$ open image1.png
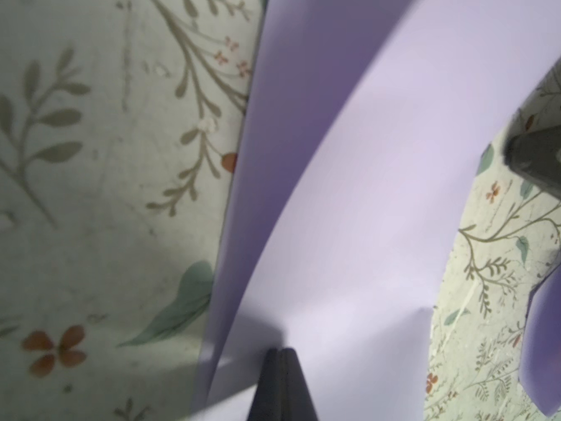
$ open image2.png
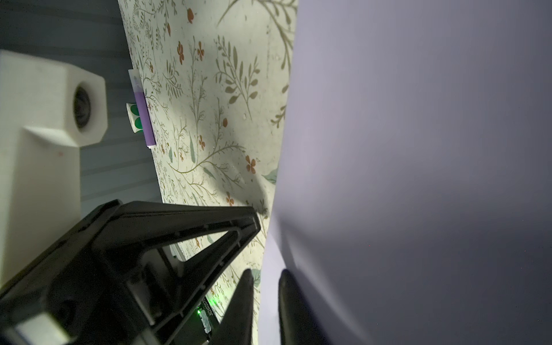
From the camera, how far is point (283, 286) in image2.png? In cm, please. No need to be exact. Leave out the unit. 8
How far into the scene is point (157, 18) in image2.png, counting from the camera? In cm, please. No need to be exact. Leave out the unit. 21
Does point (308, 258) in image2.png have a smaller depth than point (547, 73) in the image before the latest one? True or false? True
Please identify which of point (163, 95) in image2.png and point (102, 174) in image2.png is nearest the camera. point (163, 95) in image2.png
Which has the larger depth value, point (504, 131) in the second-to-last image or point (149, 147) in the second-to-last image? point (504, 131) in the second-to-last image
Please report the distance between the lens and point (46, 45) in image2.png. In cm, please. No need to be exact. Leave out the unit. 33
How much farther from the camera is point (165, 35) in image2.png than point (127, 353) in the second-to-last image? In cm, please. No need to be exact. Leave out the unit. 13
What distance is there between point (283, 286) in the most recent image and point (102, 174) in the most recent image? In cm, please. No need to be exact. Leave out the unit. 53
